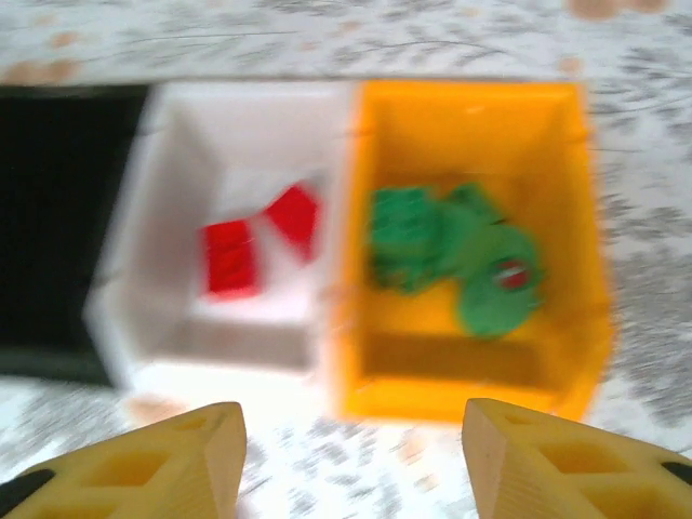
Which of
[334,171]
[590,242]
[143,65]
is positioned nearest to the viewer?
[590,242]

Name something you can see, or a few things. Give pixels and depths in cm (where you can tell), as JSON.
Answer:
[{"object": "white bin", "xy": [162, 216], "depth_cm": 24.3}, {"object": "orange-yellow bin", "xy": [476, 378]}]

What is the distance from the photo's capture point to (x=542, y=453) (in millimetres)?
68

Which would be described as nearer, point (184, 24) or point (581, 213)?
point (581, 213)

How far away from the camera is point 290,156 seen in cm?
29.5

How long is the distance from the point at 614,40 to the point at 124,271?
37.9 cm

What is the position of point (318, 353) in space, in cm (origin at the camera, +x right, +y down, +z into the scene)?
(-1.4, 4.4, 19.9)

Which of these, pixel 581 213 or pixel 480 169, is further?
pixel 480 169

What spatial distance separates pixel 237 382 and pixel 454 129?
189 mm

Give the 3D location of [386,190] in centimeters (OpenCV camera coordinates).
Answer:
(1.9, -3.5, 21.4)

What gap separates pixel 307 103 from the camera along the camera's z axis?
9.59 inches

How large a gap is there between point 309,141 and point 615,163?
209 millimetres

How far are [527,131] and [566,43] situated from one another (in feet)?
0.454

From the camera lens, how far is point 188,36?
37.2 centimetres

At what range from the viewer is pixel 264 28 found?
0.365 meters

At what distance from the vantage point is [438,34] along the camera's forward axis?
13.46 inches

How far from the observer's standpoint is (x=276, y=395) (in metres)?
0.223

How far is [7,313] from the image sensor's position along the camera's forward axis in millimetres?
271
